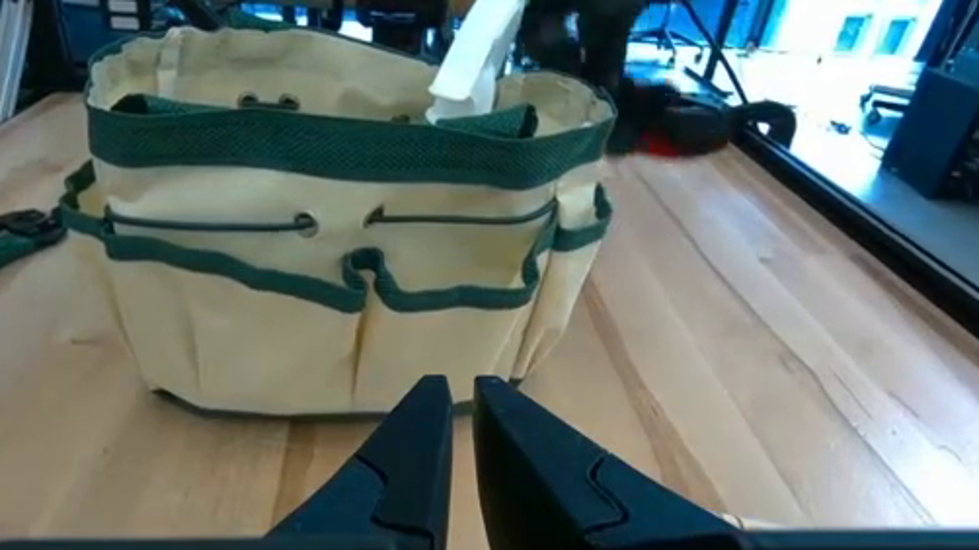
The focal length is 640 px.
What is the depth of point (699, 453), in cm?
28.5
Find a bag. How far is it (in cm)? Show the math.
Pixel: (338, 246)
Edges: (62, 213), (604, 235)
Size in the image = √((604 - 62)² + (235 - 213)²) = 542 px
Real size ≈ 19.6 cm
Distance from the camera = focal length × real size / size in the image = 640 × 19.6 / 542 = 23.1 cm
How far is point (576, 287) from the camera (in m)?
0.258
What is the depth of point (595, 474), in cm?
6.9
